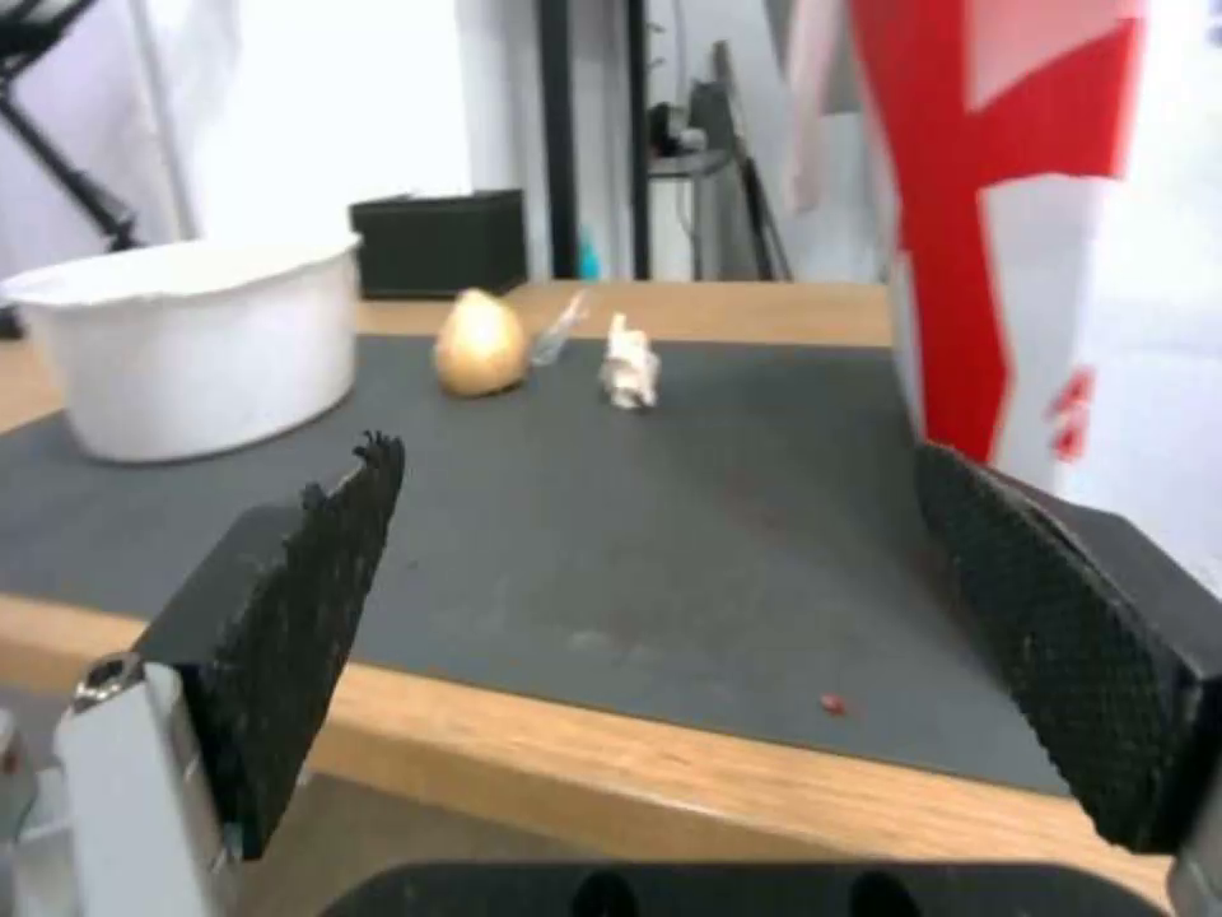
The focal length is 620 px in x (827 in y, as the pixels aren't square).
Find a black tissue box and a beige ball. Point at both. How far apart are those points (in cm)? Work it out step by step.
Black tissue box: pixel (427, 246), depth ≈ 82.9 cm
Beige ball: pixel (481, 352), depth ≈ 48.5 cm
Difference across the image ≈ 21.0 cm
Depth difference = 82.9 - 48.5 = 34.4 cm
Straight-line distance = √(difference across the image² + depth difference²) = √(21.0² + 34.4²) = 40.3 cm
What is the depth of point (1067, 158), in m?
0.184
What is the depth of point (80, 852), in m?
0.060
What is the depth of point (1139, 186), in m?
0.175
